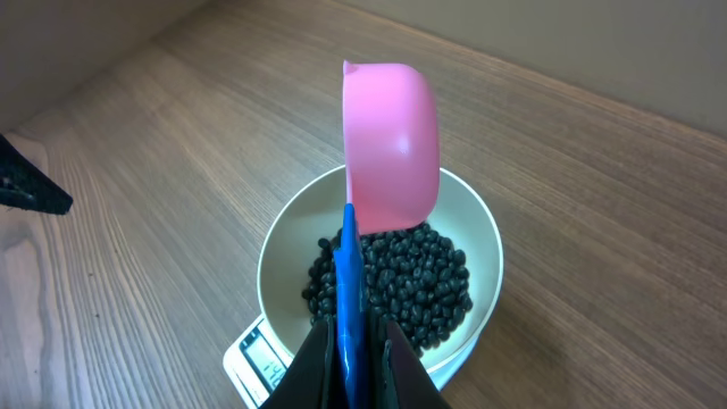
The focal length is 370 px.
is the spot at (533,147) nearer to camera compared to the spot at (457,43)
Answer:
Yes.
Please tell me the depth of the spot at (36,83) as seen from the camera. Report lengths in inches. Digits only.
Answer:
26.7
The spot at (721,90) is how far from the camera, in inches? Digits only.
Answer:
12.8
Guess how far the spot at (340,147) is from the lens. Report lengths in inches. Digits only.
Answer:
17.9
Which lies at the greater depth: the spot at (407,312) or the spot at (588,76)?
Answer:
spot at (588,76)
